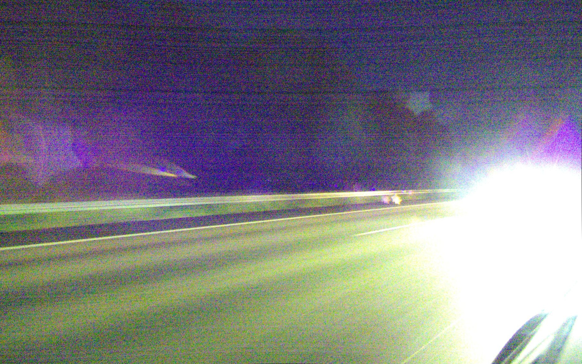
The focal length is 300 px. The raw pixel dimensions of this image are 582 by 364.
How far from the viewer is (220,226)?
9.77 m

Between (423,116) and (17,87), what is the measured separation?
4049cm

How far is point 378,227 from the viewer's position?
9.65 m

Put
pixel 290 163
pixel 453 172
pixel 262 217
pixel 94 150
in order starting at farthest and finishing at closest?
1. pixel 453 172
2. pixel 290 163
3. pixel 94 150
4. pixel 262 217

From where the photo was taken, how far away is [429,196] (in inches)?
1079

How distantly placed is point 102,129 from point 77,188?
3784 mm

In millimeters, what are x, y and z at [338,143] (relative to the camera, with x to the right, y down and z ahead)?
(5186, -3408, 30287)

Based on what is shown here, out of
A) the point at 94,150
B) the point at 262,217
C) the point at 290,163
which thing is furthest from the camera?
the point at 290,163

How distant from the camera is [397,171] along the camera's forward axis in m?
59.6

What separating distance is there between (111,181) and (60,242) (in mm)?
9930

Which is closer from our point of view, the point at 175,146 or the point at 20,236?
the point at 20,236

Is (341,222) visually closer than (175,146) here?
Yes

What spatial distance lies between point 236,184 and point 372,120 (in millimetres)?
14865

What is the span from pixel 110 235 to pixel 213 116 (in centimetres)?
1162

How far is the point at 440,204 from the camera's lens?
1877 centimetres

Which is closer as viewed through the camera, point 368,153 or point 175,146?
point 175,146

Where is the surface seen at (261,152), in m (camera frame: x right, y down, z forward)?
(-1.97, -1.99, 23.40)

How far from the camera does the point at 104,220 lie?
1073 centimetres

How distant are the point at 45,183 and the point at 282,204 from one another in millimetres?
11494

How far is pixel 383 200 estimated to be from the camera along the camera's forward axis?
73.0 ft

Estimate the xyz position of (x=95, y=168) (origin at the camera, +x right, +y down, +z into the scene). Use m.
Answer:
(-10.30, -0.54, 16.17)

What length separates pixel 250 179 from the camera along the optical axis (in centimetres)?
2426

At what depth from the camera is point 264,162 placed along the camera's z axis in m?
24.6
